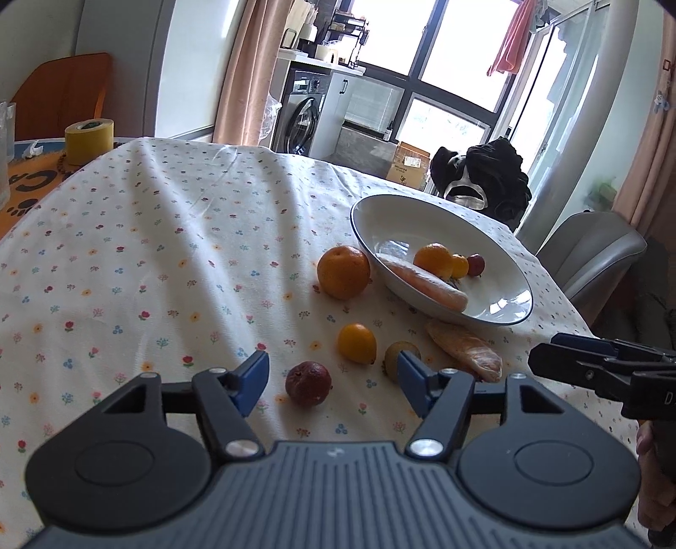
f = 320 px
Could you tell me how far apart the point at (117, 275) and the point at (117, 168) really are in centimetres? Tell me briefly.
Roughly 20.8cm in a straight line.

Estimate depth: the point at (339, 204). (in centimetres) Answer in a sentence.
The point at (339, 204) sits about 38.4cm away.

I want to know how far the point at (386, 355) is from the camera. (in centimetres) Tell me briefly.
20.2cm.

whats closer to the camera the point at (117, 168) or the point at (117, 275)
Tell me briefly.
Should be the point at (117, 275).

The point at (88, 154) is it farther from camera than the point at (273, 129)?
no

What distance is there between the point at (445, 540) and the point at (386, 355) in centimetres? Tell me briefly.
Estimated: 16.9cm.

